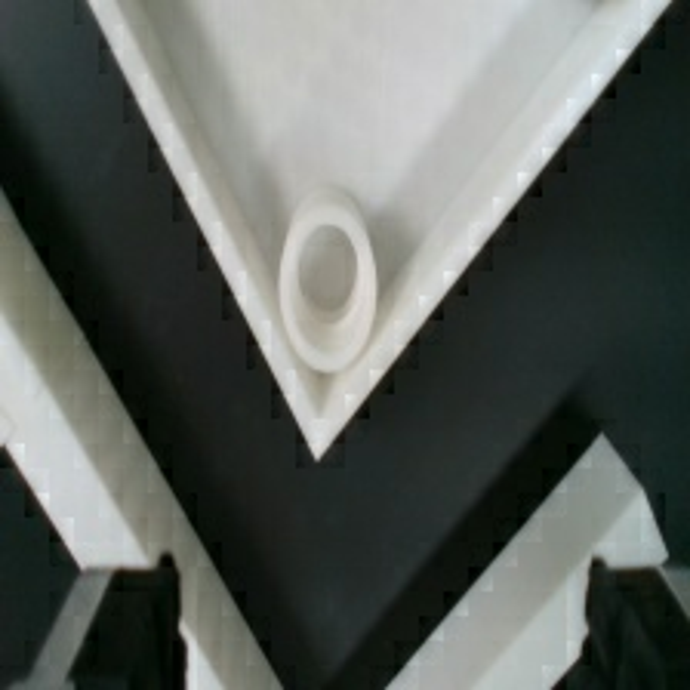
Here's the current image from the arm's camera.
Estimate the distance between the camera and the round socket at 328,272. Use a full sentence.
The distance from the camera to the round socket at 328,272 is 18.4 cm.

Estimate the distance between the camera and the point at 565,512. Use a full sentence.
The distance from the camera to the point at 565,512 is 19.5 cm.

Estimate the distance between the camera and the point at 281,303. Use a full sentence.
The distance from the camera to the point at 281,303 is 16.0 cm.

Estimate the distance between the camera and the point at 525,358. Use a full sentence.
The distance from the camera to the point at 525,358 is 19.5 cm.

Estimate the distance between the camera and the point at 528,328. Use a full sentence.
The distance from the camera to the point at 528,328 is 19.3 cm.

